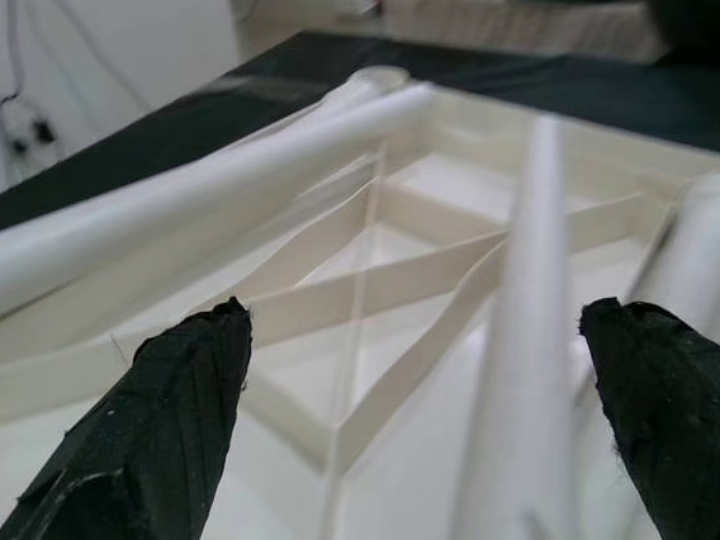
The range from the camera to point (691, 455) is 7 cm.
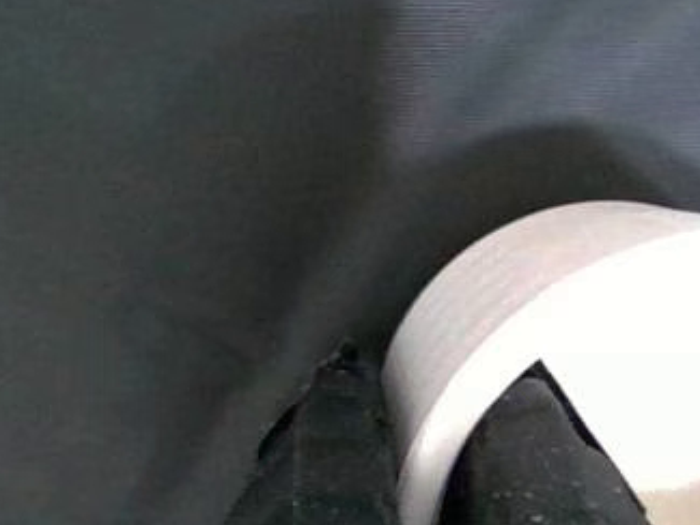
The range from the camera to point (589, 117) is 11 cm.
